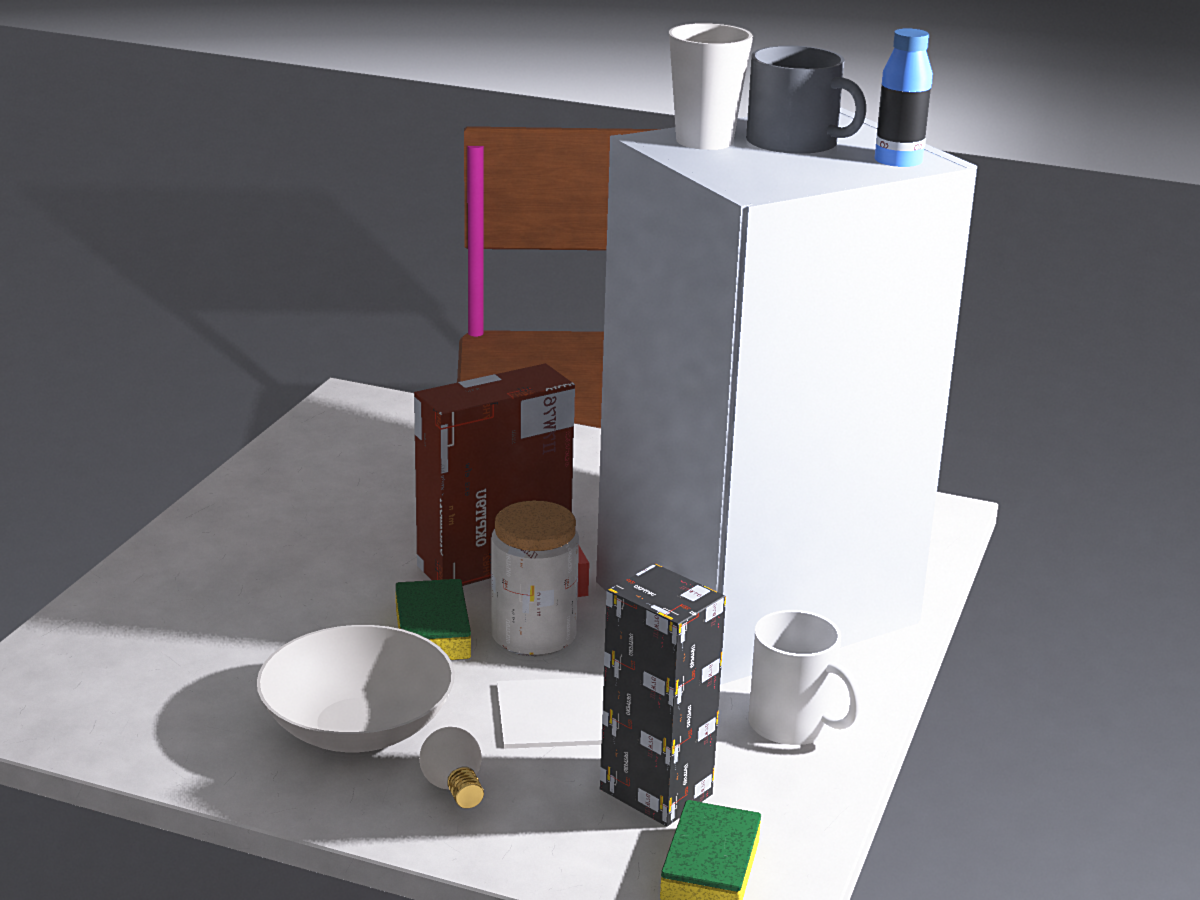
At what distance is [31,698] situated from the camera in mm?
1748

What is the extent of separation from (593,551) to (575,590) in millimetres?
198

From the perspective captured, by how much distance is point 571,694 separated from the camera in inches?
69.71

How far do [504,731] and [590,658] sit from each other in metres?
0.155

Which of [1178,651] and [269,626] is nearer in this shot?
[269,626]

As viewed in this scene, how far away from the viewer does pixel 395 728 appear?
1.635m

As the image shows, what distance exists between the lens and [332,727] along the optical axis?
1.714 m

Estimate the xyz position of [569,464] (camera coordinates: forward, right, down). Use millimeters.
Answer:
(1962, -32, 15)

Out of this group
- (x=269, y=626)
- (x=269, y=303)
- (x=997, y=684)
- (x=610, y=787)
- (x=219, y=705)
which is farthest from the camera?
(x=269, y=303)

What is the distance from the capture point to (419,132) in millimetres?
6124

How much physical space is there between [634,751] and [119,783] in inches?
17.81

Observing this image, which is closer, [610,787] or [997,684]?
[610,787]

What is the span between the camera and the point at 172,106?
630.8 centimetres

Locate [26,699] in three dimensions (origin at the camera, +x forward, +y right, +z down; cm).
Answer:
(174.7, -53.5, 23.3)

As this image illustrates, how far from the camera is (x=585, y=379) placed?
10.824ft

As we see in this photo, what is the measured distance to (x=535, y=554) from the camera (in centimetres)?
178.2

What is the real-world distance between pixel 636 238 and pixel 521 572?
0.336m
